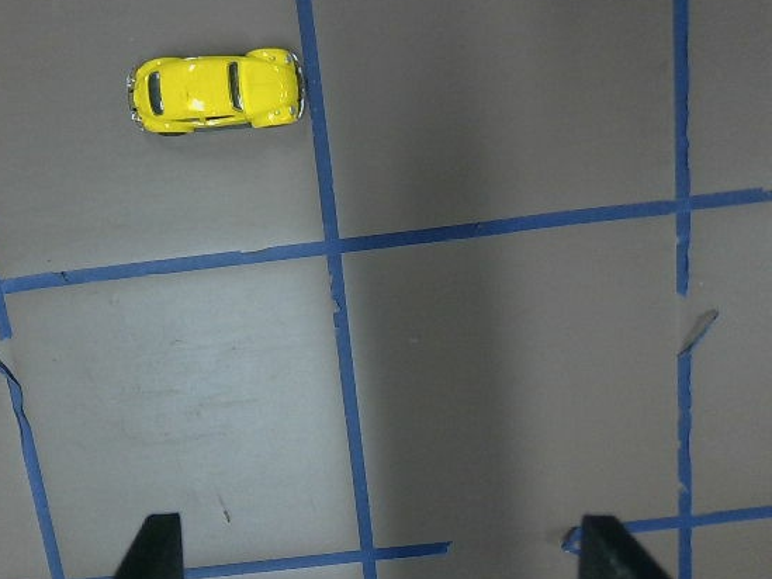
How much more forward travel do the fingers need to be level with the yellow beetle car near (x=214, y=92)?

0.26 metres

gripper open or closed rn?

It's open, with a wide gap between the two fingers.

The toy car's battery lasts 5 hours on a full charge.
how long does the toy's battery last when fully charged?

It lasts 5 hours on a full charge.

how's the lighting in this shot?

Dim and fairly even, soft shadows.

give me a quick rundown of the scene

A yellow toy car sits near the upper left on a flat grey surface. Blue tape lines divide the surface into a rough grid, with some gaps and loose bits of tape. Two dark gripper fingertips show at the bottom edge.

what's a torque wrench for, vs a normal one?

It lets you tighten a fastener to a specific torque so it's neither too loose nor too tight.

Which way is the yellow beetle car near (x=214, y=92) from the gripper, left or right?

Left

